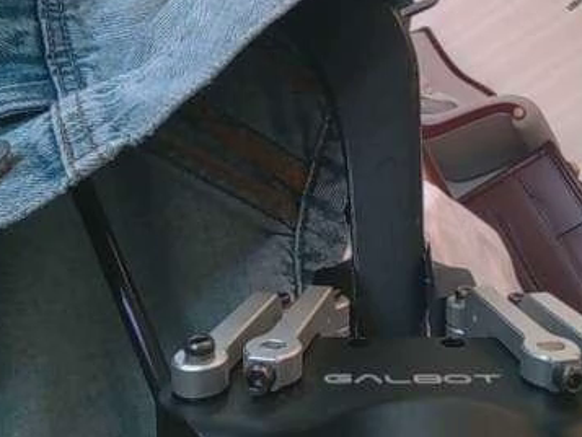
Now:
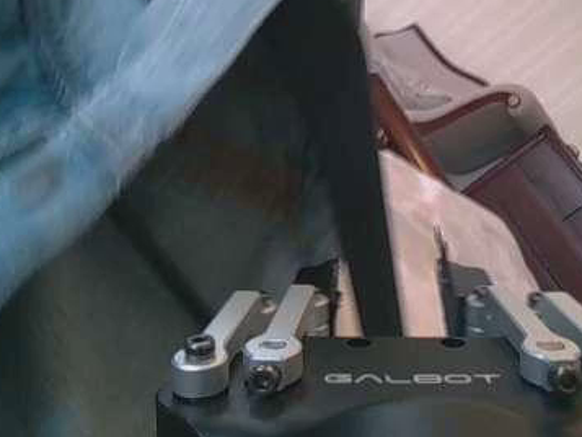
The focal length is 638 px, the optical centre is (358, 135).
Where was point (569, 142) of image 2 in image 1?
[570, 160]
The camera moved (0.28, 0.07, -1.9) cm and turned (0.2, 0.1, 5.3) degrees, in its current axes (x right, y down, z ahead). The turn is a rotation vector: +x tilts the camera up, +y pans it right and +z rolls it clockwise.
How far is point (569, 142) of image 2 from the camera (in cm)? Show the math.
In image 1: (570, 160)
Lens distortion: small
With the camera's turn undone = (570, 160) rotated by (-0.2, -0.1, -5.3) degrees = (570, 143)
Disparity in x = 570 - 569 = 1 px, too small to triangulate
Depth ≈ 322.7 cm
